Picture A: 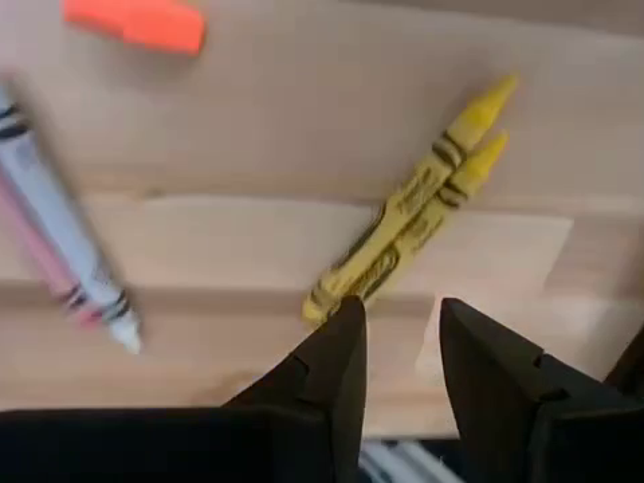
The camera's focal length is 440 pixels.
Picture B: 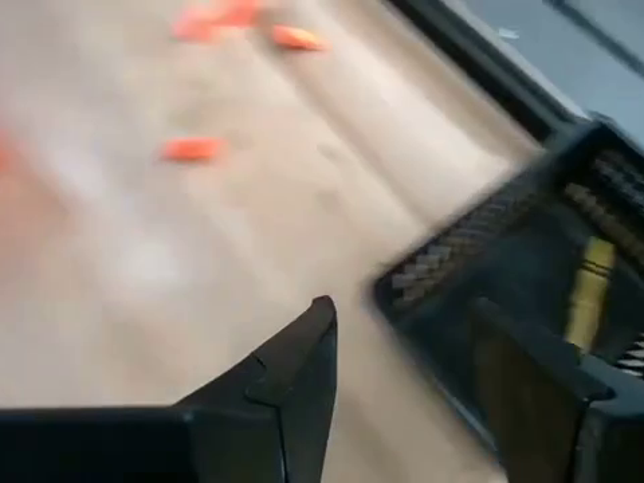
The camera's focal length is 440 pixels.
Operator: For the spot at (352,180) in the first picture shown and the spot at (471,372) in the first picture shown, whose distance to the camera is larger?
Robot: the spot at (352,180) in the first picture shown
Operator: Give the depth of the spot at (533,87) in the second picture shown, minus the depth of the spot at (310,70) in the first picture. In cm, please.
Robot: 15.1 centimeters
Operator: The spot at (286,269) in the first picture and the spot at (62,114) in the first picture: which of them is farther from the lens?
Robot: the spot at (286,269) in the first picture
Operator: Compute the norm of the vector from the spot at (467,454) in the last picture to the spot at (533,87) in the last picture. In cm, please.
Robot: about 21.1 centimeters
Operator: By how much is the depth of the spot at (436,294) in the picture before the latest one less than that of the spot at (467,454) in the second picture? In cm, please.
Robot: 4.5 centimeters
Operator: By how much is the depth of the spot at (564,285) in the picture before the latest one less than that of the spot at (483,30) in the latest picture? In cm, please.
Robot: 13.3 centimeters
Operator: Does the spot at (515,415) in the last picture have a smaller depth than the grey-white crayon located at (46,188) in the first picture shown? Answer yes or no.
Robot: yes
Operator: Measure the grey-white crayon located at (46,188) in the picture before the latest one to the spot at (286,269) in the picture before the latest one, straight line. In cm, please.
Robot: about 6.7 centimeters
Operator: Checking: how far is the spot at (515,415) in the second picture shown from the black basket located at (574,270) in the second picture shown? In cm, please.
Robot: about 18.2 centimeters
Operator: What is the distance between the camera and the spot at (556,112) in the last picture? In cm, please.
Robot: about 24.5 centimeters
